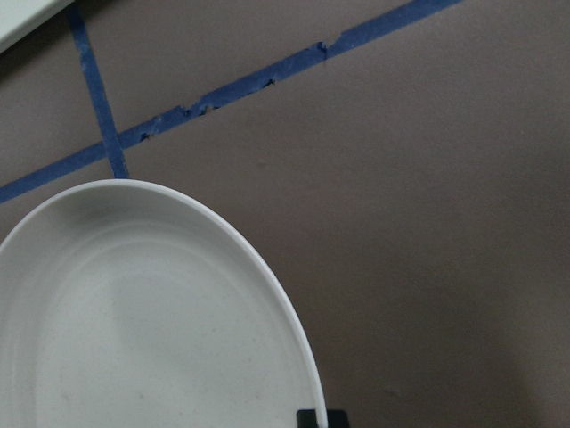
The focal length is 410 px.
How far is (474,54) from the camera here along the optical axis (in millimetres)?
185

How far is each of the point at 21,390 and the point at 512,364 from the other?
25.3cm

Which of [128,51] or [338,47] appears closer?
[338,47]

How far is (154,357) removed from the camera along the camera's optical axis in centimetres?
21.1

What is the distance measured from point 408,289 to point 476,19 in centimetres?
12.6

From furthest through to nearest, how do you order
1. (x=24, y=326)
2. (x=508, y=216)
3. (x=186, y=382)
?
1. (x=24, y=326)
2. (x=186, y=382)
3. (x=508, y=216)

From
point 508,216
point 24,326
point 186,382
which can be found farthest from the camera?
point 24,326

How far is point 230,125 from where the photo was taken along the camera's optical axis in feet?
0.702

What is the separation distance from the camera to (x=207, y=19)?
8.59 inches

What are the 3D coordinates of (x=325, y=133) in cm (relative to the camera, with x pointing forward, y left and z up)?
(20.1, -1.9, 3.9)

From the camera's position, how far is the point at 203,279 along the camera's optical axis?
7.95 inches

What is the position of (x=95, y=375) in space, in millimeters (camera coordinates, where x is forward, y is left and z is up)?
(222, 103, -88)

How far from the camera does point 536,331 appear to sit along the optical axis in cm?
17.7

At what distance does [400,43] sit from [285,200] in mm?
92

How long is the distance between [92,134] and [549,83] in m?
0.232

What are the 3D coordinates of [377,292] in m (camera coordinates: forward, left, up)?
(0.194, -0.043, -0.038)

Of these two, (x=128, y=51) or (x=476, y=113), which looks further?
(x=128, y=51)

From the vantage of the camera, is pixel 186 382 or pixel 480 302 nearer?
pixel 480 302

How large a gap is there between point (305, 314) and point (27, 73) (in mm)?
218

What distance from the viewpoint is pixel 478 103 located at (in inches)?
7.24

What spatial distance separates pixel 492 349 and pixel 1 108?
30.2 cm

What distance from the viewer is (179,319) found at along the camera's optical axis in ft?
0.676

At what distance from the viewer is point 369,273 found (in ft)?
0.640
